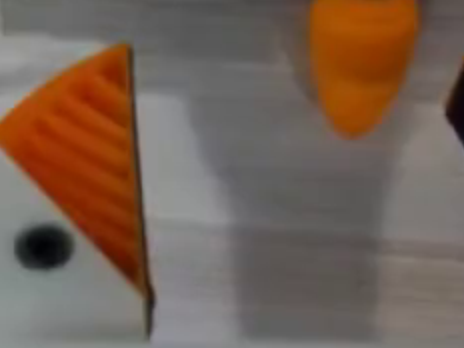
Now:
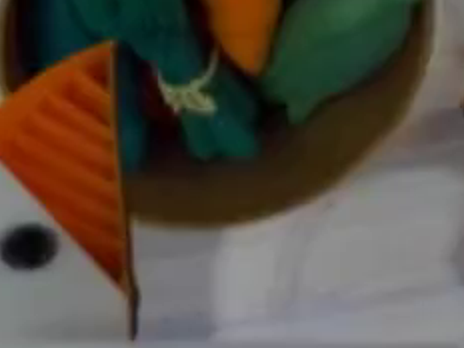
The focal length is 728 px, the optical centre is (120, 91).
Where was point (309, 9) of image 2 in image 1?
moved
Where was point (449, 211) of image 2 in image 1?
out of view
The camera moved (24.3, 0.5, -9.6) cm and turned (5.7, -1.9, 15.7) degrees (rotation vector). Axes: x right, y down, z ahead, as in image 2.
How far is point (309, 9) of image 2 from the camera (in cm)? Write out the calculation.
Match in image 1: it moved, so can't triangulate
Estimated depth ≈ 23.9 cm
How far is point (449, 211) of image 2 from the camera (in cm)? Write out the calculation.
Match in image 1: out of view, so can't triangulate
Estimated depth ≈ 37.1 cm
